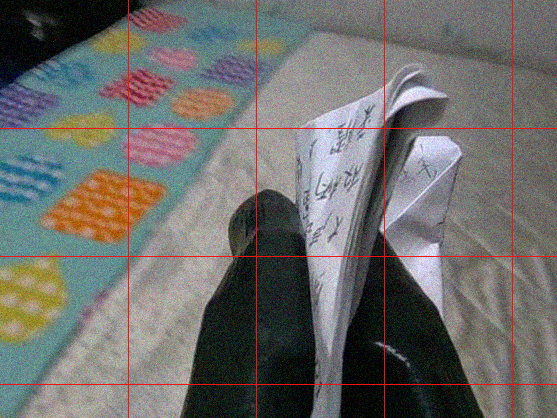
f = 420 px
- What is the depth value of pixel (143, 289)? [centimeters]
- 50.7 cm
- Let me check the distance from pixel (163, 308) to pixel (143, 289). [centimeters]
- 3.8 cm
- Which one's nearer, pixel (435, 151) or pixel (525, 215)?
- pixel (435, 151)
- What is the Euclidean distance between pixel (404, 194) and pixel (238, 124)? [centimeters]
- 71.0 cm
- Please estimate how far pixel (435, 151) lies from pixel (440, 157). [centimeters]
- 0.4 cm
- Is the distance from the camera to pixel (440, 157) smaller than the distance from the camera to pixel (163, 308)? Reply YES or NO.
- YES
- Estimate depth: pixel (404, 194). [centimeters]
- 12.1 cm
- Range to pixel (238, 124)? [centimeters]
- 80.5 cm
